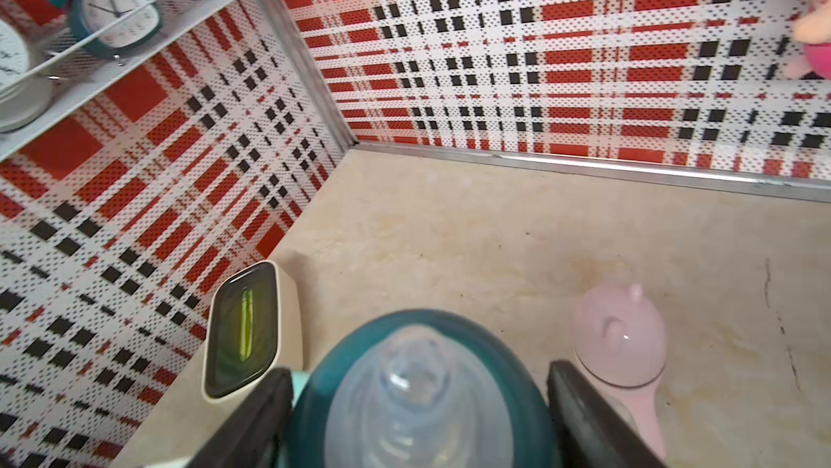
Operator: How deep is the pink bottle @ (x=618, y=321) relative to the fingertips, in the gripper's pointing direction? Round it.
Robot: 14 cm
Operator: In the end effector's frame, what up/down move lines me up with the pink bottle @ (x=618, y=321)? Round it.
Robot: 11 cm down
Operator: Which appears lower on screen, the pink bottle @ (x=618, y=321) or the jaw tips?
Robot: the jaw tips
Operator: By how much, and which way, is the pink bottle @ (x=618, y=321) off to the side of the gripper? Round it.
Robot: 15 cm to the right
